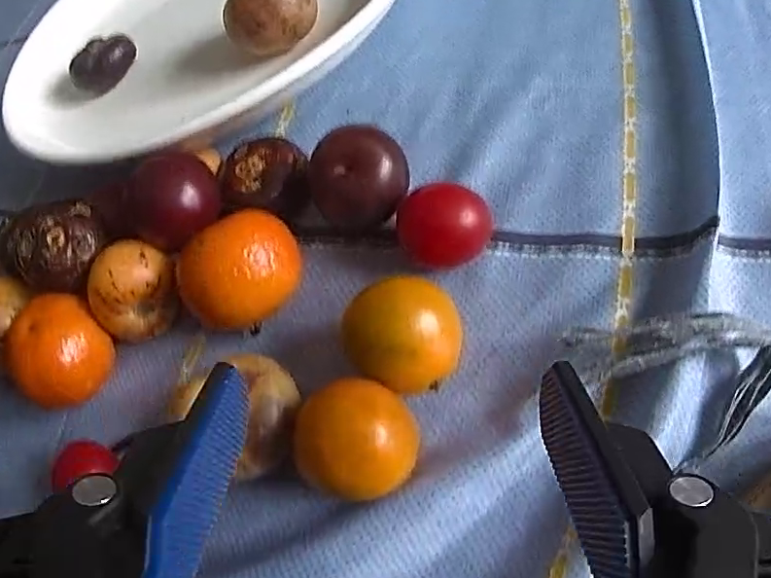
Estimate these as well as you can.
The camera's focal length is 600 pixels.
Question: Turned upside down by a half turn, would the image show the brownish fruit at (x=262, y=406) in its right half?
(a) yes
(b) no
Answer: a

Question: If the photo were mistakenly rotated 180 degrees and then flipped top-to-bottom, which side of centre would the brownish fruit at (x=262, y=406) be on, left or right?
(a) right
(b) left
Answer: a

